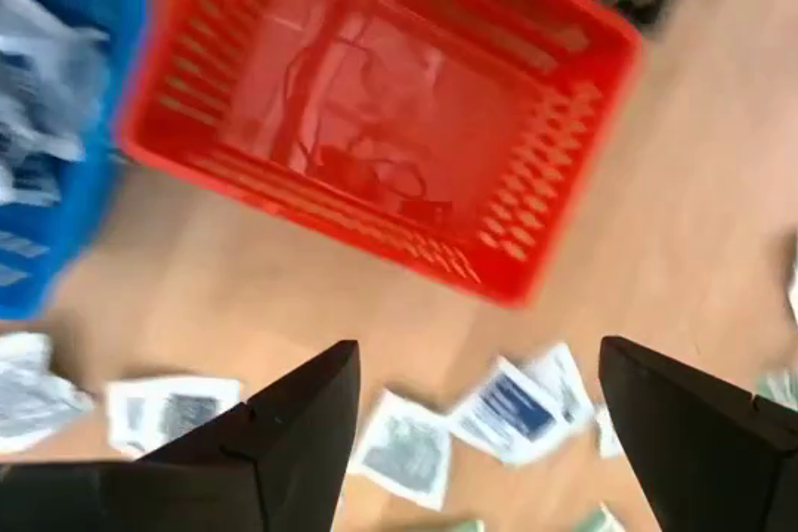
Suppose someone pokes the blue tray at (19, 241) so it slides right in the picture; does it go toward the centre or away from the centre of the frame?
toward the centre

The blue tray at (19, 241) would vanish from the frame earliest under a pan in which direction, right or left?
right

